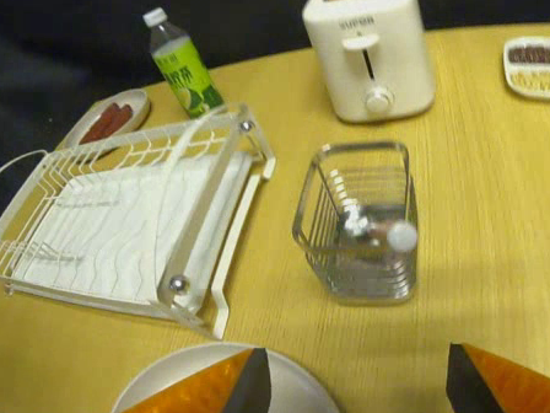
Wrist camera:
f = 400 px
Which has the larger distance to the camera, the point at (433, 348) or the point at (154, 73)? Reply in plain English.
Between the point at (433, 348) and the point at (154, 73), the object deeper in the scene is the point at (154, 73).
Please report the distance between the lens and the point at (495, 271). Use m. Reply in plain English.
The camera is separated from the point at (495, 271) by 0.252 m.
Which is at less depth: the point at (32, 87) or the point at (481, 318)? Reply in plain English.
Between the point at (32, 87) and the point at (481, 318), the one closer to the camera is the point at (481, 318).
